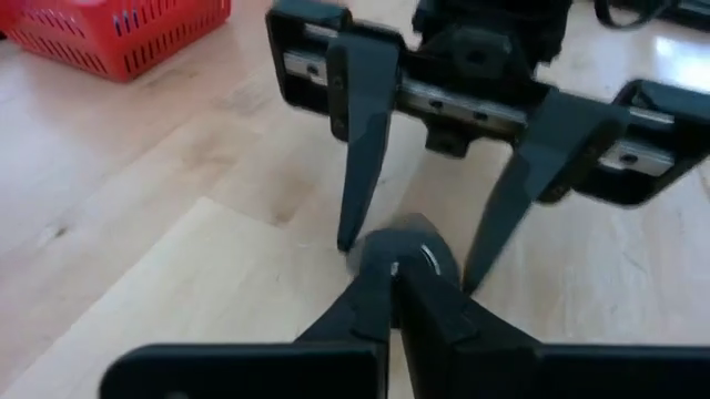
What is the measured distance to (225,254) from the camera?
16.2cm

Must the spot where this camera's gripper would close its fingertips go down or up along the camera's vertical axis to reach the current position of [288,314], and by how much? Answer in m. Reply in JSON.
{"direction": "down", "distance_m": 0.027}

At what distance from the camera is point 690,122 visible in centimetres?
12.5

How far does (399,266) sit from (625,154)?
0.373 ft

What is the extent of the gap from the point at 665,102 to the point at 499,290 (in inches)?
3.84

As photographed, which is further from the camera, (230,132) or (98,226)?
(230,132)

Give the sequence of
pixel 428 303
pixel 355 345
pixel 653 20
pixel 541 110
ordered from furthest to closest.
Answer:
pixel 653 20 → pixel 541 110 → pixel 428 303 → pixel 355 345

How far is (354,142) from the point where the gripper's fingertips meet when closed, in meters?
0.049

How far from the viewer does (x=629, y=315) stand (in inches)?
6.73

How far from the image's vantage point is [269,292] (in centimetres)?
15.3

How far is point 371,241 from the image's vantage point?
12.1 centimetres

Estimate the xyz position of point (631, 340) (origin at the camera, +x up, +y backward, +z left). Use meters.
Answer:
(-0.063, -0.162, -0.125)

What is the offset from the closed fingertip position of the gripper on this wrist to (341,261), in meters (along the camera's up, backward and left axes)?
(-0.008, -0.059, 0.018)

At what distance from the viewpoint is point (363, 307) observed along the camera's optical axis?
0.233ft

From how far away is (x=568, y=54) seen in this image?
363 millimetres

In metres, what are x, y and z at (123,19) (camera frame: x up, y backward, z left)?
(0.111, -0.214, 0.141)

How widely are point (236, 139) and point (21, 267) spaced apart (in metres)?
0.114

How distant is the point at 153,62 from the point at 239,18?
0.328ft

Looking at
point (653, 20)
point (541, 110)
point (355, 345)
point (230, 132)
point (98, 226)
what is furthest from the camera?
point (653, 20)

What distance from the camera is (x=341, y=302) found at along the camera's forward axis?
0.074 m

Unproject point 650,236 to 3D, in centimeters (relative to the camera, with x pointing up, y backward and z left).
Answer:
(-1.9, -20.9, -17.2)

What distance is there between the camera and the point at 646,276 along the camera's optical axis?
18.8 centimetres

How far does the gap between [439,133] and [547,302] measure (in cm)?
9.5

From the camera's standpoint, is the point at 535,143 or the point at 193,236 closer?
the point at 535,143

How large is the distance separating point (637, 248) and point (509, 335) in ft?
0.631

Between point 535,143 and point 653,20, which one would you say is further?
point 653,20

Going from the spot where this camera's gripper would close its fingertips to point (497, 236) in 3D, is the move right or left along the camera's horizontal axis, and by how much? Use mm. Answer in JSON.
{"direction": "right", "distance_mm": 36}
